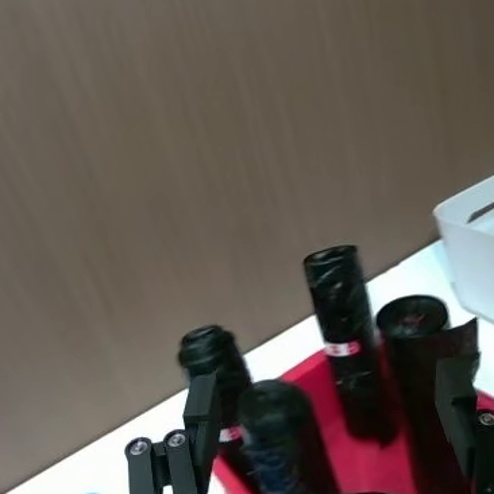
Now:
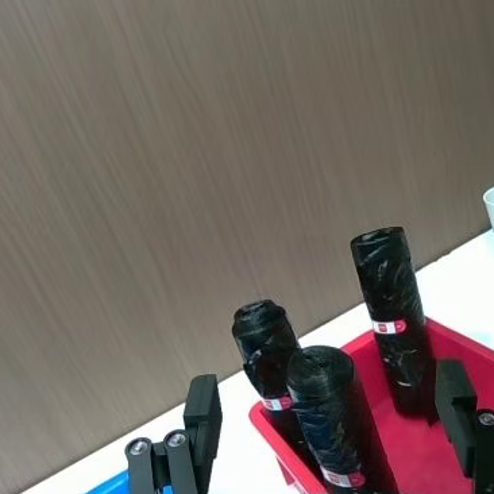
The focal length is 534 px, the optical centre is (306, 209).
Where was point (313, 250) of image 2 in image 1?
[262, 263]
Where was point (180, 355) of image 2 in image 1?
[119, 375]
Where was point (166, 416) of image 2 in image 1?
[104, 440]
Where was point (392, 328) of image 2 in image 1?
[345, 350]
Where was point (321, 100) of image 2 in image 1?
[273, 108]
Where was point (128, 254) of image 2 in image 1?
[64, 269]
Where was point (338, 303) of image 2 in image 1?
[286, 316]
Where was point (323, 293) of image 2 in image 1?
[271, 307]
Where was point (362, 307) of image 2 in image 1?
[311, 320]
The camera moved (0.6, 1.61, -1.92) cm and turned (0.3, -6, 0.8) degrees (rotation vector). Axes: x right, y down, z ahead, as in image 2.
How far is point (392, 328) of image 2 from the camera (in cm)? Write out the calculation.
Match in image 1: (345, 350)
Lens distortion: small
Without the rotation = (345, 350) rotated by (-0.3, 6, -0.8) degrees = (404, 354)
Parallax in y = 354 − 328 = 26 px
Pixels from centre = 354 − 209 = 145 px
Depth = (focal length × move down − pixels from centre × move ahead) / parallax = (534 × 1.61 − 145 × (-1.92)) / 26 = (859.74 − (-278.4)) / 26 = 1138.14 / 26 = 43.8 cm
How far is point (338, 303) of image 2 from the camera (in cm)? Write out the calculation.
Match in image 1: (286, 316)
Lens distortion: small
Without the rotation = (286, 316) rotated by (-0.3, 6, -0.8) degrees = (344, 319)
Parallax in y = 319 − 303 = 16 px
Pixels from centre = 319 − 209 = 110 px
Depth = (focal length × move down − pixels from centre × move ahead) / parallax = (534 × 1.61 − 110 × (-1.92)) / 16 = (859.74 − (-211.2)) / 16 = 1070.94 / 16 = 66.9 cm
